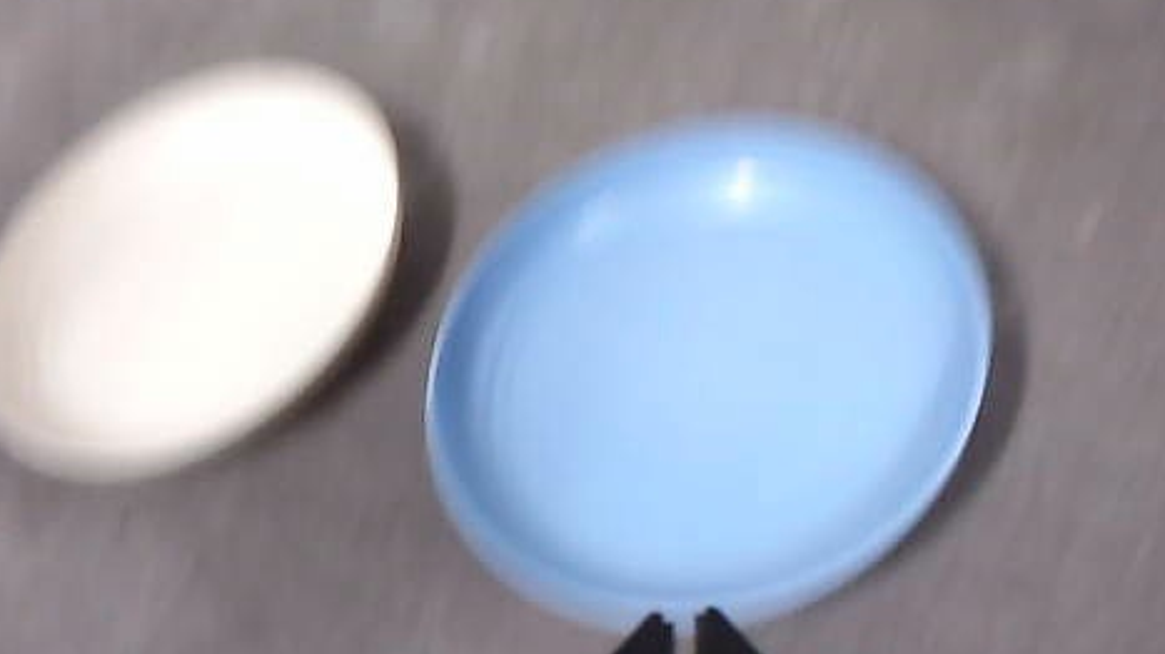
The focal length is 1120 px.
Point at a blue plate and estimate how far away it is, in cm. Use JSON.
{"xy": [712, 363], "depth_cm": 40.6}
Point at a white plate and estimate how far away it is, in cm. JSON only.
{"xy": [185, 263], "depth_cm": 49.7}
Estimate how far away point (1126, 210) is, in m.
0.40
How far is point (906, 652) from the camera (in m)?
0.35
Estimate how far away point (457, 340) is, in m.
0.41
